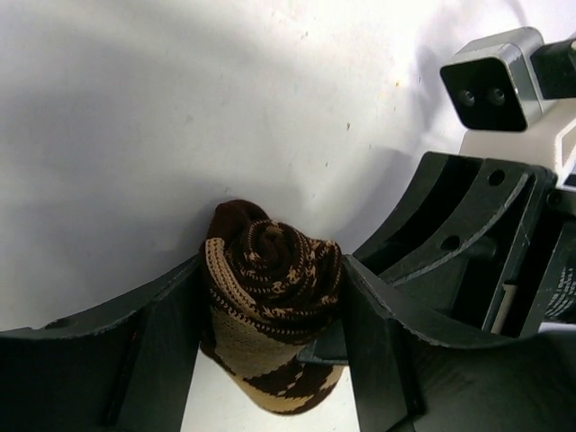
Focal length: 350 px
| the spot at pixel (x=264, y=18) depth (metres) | 0.131 |
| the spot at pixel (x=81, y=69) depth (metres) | 0.100 |
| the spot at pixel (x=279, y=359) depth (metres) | 0.130 |
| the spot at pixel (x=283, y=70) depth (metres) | 0.145 |
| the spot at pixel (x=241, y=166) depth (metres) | 0.149 |
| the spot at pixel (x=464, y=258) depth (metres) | 0.151 |
